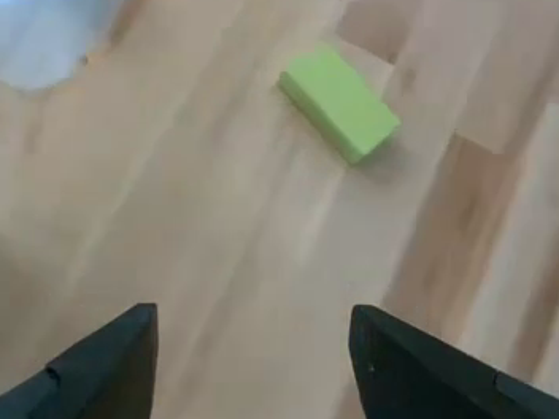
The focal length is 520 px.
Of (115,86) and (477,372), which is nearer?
(477,372)

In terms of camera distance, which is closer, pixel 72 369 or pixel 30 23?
pixel 72 369

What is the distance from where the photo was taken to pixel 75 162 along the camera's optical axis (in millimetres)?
236

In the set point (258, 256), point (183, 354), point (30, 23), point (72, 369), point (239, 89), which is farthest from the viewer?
point (239, 89)

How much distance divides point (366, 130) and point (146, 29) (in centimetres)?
12.3

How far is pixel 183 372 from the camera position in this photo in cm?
22.3

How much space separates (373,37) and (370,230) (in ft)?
0.356

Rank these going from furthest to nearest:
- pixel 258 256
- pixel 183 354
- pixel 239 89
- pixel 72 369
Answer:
1. pixel 239 89
2. pixel 258 256
3. pixel 183 354
4. pixel 72 369

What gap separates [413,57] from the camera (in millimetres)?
296

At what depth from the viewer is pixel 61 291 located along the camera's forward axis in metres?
0.219

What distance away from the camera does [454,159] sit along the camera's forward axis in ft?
0.935

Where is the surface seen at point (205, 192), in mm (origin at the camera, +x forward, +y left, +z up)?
(247, 36, 8)

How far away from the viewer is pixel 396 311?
0.835 ft

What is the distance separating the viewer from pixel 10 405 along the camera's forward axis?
5.8cm

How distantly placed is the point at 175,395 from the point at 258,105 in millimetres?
147

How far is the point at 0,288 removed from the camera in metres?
0.213

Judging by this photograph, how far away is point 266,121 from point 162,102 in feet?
0.172

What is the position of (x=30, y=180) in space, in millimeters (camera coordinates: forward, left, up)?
(229, 116, 14)

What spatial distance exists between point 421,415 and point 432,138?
22.3 cm

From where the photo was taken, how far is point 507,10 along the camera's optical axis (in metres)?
0.320

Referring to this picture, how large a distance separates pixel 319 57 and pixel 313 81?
0.048ft

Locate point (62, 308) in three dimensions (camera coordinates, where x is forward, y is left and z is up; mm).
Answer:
(217, 96, -44)

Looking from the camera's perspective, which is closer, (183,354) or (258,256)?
(183,354)
